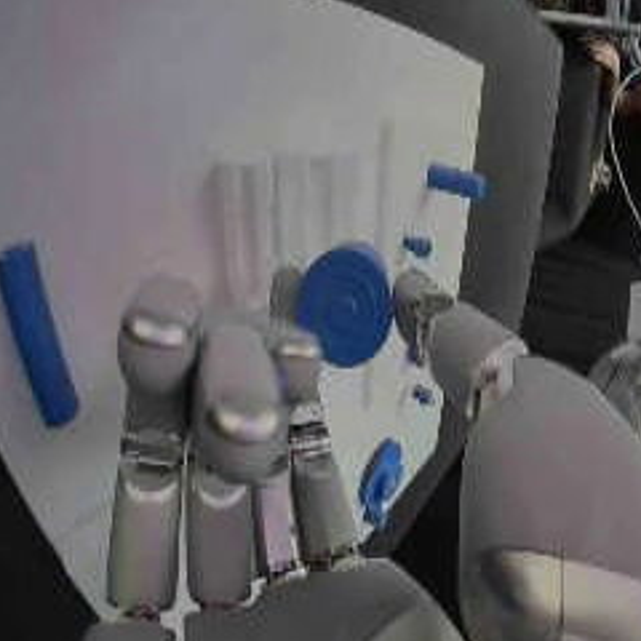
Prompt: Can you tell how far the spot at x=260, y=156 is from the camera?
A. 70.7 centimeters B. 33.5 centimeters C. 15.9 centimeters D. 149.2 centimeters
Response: C. 15.9 centimeters

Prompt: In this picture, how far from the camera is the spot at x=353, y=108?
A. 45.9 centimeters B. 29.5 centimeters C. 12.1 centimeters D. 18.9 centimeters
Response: D. 18.9 centimeters

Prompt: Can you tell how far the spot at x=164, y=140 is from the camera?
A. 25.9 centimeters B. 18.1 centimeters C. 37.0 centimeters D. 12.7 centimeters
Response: D. 12.7 centimeters

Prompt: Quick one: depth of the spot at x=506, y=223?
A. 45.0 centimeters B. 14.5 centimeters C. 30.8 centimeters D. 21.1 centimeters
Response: A. 45.0 centimeters

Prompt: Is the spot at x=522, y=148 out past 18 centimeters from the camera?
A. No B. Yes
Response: B. Yes

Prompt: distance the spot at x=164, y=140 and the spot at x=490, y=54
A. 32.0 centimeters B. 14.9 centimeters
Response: A. 32.0 centimeters

